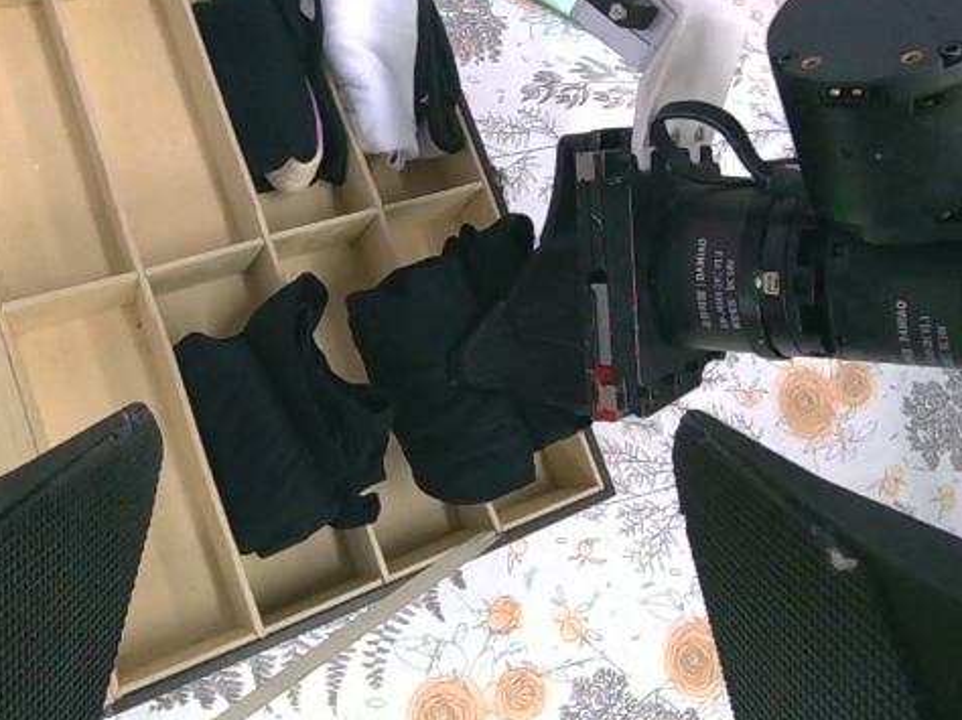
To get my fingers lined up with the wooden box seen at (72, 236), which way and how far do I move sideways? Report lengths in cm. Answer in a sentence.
For the fingers to line up with the wooden box seen at (72, 236), the hand should shift 16.8 centimeters left.
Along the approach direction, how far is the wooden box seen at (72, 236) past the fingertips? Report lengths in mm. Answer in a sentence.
The approach-axis offset between the TCP and the wooden box seen at (72, 236) is 209 millimeters.
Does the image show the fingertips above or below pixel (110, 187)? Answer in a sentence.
The fingertips appear below pixel (110, 187) in the image.
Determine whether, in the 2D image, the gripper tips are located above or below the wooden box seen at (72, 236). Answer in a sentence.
The gripper tips appear below the wooden box seen at (72, 236) in the 2D image.
